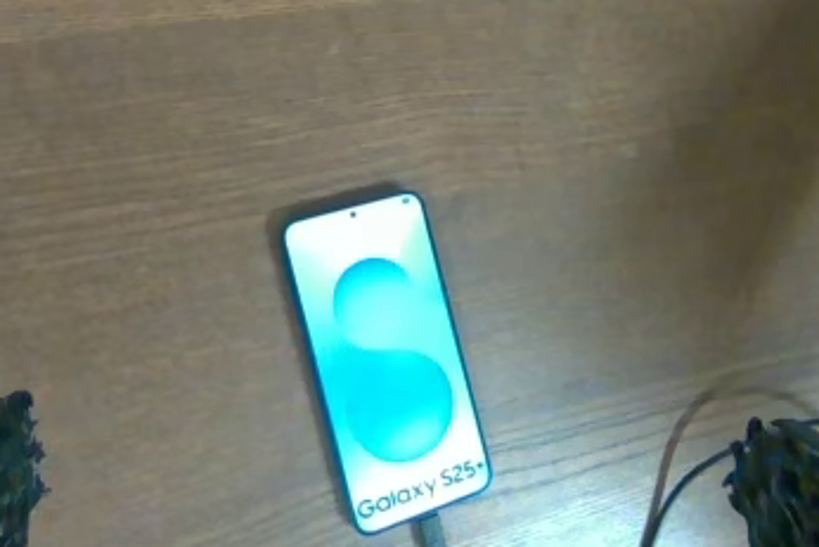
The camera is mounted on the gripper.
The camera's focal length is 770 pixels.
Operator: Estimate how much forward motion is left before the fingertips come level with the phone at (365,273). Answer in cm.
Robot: 25.5
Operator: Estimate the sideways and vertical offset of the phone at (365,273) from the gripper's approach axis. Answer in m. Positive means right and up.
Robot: -0.017, -0.137
